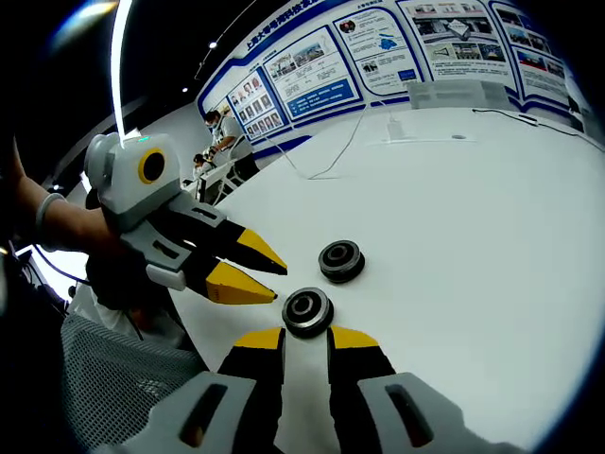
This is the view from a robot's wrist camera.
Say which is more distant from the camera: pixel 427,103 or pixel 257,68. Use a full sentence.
For pixel 427,103 versus pixel 257,68, the deeper object is pixel 257,68.
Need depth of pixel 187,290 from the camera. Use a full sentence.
Pixel 187,290 is at a depth of 28.7 cm.
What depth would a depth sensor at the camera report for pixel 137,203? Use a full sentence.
Pixel 137,203 has a depth from the camera of 11.1 cm.
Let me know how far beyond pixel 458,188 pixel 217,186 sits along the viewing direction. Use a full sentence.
The extra depth of pixel 217,186 over pixel 458,188 is 182.3 cm.
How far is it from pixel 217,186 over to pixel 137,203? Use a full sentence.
From pixel 217,186 to pixel 137,203 it is 216.7 cm.
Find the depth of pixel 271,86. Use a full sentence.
The z-distance from the camera to pixel 271,86 is 226.8 cm.
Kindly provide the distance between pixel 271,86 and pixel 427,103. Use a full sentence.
From pixel 271,86 to pixel 427,103 it is 239.9 cm.
